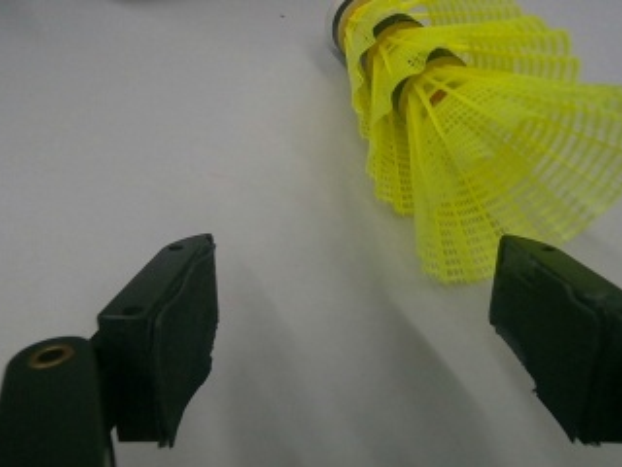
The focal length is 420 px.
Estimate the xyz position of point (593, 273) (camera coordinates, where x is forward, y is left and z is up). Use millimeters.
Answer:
(75, -51, -7)

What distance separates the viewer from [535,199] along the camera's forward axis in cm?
13.2

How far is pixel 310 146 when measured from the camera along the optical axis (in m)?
0.160

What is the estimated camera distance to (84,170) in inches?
5.76

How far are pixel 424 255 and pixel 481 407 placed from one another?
0.045m

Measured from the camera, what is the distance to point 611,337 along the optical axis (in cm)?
6.4

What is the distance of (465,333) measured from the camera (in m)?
0.121

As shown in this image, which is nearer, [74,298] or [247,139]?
[74,298]

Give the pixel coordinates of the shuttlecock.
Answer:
(479, 137)

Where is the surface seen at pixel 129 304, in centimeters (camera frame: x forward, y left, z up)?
(6.6, 2.8, -1.1)

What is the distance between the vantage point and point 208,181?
0.482 ft

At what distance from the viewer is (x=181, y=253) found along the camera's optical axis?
0.084 metres

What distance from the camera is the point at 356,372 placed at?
0.371 ft

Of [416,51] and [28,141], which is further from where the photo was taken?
[28,141]

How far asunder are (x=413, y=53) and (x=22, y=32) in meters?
0.174

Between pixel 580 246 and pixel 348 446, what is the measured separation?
0.339 ft

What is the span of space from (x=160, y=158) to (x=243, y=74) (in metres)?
0.057

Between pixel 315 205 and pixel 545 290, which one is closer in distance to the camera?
pixel 545 290
